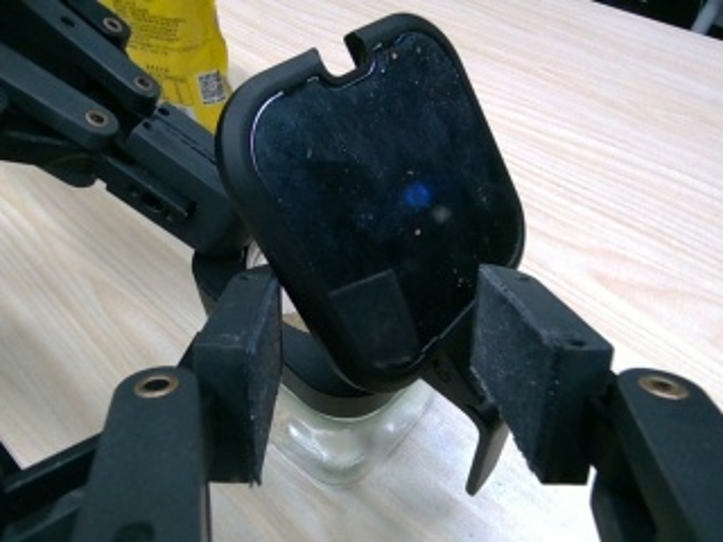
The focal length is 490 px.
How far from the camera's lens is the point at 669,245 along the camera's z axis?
0.28 meters

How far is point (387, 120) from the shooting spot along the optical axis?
11.9 cm

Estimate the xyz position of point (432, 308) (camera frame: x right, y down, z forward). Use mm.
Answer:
(18, 10, 128)

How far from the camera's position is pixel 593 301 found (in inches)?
9.94

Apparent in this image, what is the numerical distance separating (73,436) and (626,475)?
196 millimetres

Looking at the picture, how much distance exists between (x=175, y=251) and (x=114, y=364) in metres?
0.07

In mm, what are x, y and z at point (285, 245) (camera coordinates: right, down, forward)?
(-17, -6, 110)

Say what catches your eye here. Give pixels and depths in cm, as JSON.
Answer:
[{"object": "black lid", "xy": [385, 188], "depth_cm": 12.1}]

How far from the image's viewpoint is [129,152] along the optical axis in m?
0.12

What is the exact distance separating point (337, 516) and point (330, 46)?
1.173 feet

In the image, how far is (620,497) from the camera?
6.8 centimetres

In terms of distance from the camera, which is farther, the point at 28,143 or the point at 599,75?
the point at 599,75

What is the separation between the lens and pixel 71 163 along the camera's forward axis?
0.12 m

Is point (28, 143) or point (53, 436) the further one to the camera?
point (53, 436)

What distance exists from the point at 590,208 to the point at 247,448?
0.28m

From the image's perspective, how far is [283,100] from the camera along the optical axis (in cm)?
9.1

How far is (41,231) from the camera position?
0.831ft

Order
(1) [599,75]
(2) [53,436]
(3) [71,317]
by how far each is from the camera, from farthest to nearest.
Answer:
(1) [599,75] > (3) [71,317] > (2) [53,436]
